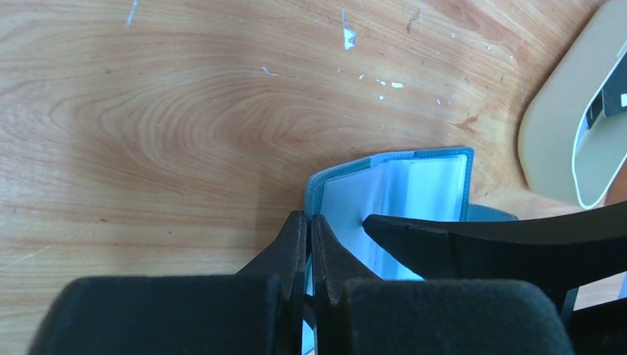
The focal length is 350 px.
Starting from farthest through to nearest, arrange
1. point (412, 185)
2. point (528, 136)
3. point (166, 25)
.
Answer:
point (528, 136)
point (412, 185)
point (166, 25)

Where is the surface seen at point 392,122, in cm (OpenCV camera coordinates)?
(4.5, -3.1, 19.8)

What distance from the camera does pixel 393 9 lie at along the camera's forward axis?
0.595 feet

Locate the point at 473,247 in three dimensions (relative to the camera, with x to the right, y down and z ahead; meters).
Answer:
(0.066, 0.029, 0.144)

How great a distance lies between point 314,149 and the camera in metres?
0.17

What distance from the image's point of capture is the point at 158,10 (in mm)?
124

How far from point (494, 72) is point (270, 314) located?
25.7cm

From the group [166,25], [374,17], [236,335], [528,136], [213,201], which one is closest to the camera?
[236,335]

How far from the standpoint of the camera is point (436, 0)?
0.646ft

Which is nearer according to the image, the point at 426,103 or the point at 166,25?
the point at 166,25

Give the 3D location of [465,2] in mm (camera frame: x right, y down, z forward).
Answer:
(93, -107, 211)

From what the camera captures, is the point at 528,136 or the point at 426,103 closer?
the point at 426,103

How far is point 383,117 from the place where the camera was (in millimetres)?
193

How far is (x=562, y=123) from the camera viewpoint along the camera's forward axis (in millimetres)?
241

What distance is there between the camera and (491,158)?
262 millimetres

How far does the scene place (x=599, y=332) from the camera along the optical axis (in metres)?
0.12

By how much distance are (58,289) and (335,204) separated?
117 millimetres

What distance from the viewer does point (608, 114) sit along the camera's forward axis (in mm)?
302

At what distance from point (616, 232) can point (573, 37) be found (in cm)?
25.9

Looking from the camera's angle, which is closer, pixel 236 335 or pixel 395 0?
pixel 236 335

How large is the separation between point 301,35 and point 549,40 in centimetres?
22.7

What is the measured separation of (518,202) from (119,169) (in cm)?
30.4

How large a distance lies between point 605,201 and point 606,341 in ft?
1.35
